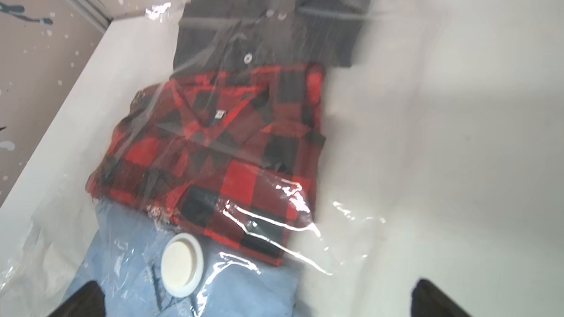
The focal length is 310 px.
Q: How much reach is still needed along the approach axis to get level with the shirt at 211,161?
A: Still 8.6 inches.
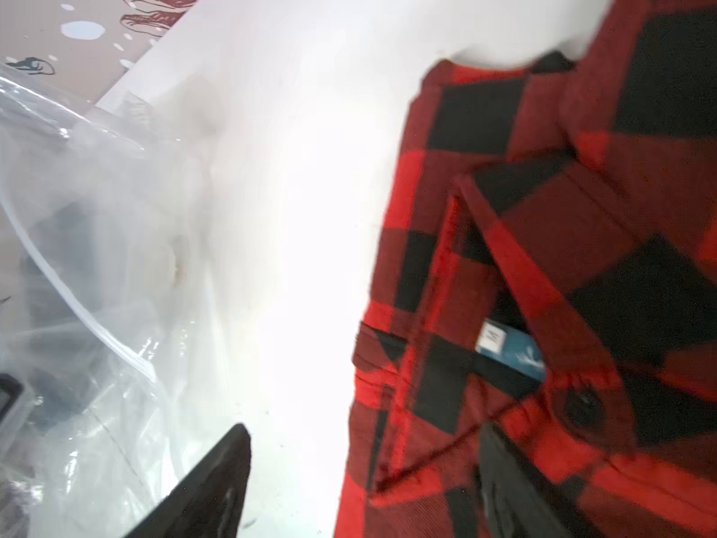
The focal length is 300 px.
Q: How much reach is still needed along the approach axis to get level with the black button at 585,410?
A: Still 0.7 inches.
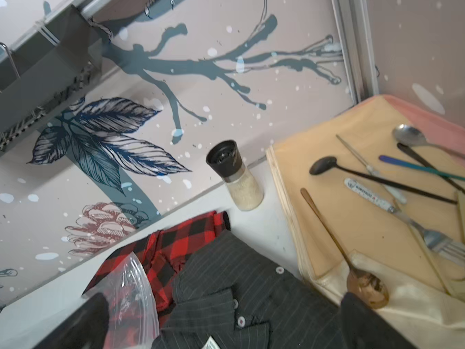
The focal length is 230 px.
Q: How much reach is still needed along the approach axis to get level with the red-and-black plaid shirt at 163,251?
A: Still 11.8 inches.
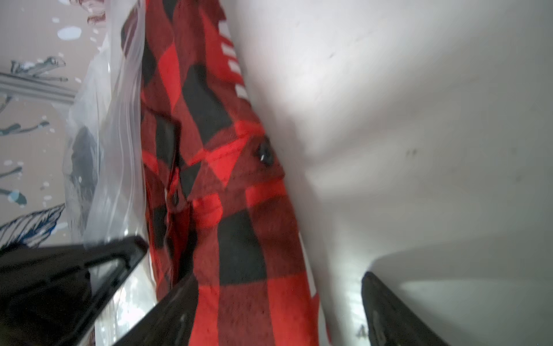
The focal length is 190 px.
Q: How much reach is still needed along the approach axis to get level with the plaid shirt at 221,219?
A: Still 1.1 inches.
